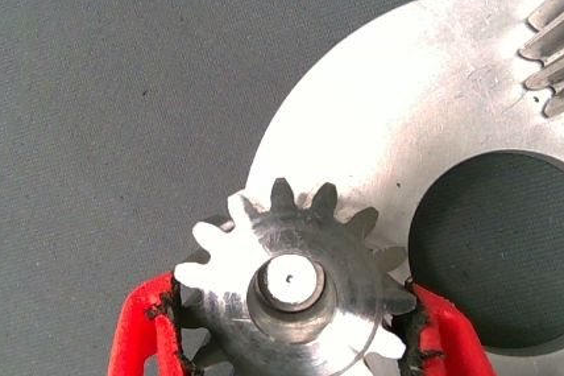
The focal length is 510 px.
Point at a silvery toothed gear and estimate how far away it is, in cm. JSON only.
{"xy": [294, 302], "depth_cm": 8.8}
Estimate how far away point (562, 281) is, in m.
0.13
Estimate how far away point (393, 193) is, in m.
0.13
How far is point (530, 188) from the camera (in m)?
0.13
